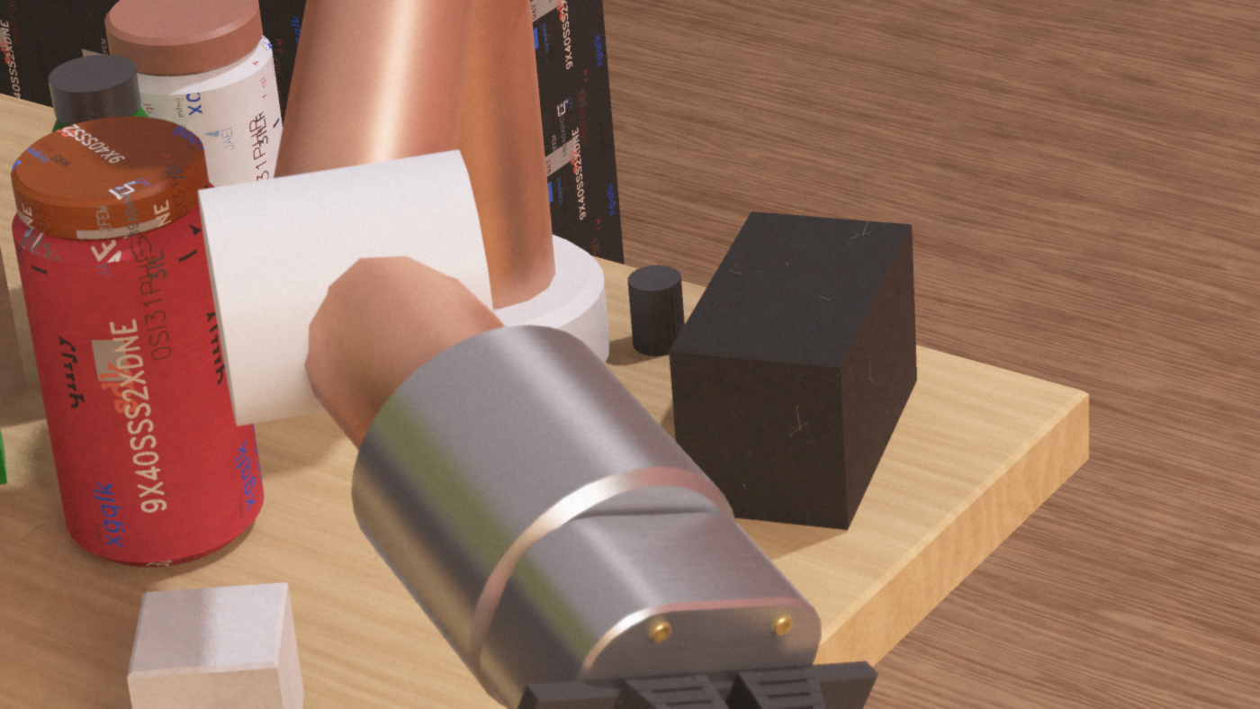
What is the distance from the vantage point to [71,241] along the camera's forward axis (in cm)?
104.1

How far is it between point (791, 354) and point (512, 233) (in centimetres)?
13.0

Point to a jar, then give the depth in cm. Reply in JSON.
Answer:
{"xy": [131, 342], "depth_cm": 105.2}

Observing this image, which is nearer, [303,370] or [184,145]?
[303,370]

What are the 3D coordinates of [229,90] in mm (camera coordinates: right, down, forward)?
(-142, -94, 1198)

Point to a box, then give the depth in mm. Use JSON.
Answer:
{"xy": [798, 365], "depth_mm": 1063}

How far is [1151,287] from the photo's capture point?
2895 millimetres

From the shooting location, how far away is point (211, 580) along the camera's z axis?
109.2cm

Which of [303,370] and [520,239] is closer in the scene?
[303,370]

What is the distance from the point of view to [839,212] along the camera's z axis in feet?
10.022

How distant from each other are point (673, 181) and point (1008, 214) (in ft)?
1.043

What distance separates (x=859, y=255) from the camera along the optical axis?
1120 mm

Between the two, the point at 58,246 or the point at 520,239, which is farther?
the point at 520,239

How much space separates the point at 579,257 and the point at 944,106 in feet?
6.795

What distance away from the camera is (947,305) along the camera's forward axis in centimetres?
289.4

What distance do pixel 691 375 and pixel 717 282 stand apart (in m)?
0.046

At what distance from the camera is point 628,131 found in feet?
10.593

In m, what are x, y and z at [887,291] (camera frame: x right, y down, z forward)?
(0.085, -0.021, 1.112)

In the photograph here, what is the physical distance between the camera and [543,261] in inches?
45.91
